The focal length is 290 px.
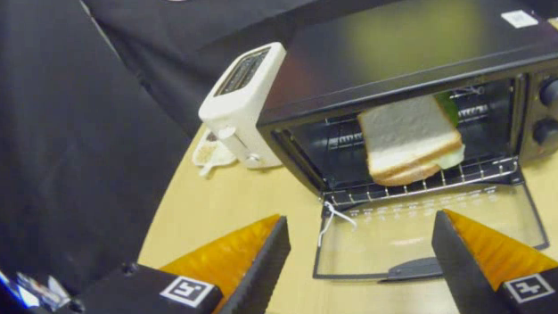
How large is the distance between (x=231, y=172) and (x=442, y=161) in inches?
16.02

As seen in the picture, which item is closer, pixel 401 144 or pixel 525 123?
pixel 525 123

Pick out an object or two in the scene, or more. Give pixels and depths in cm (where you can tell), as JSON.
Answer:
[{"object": "black cloth wall", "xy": [49, 119]}, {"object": "white toaster", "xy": [241, 105], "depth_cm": 40.5}]

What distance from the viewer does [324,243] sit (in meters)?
0.367

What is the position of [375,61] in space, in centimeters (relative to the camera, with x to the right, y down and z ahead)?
(9.3, -10.7, 25.7)

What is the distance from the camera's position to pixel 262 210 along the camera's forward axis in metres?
0.464

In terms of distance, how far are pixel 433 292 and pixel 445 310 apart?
1.24 inches

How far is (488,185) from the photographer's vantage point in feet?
0.956

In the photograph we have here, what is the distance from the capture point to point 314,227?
39.6 cm

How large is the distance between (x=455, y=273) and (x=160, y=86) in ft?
3.012

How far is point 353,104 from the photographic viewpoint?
236 millimetres

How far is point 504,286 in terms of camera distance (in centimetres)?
6.1

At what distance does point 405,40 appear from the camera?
26.0 cm

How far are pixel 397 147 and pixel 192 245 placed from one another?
38.3 centimetres

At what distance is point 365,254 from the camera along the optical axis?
0.327 m

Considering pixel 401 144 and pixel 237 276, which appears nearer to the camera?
pixel 237 276

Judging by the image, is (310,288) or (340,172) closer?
(310,288)

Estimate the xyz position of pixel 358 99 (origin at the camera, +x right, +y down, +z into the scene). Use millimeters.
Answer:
(67, -56, 233)
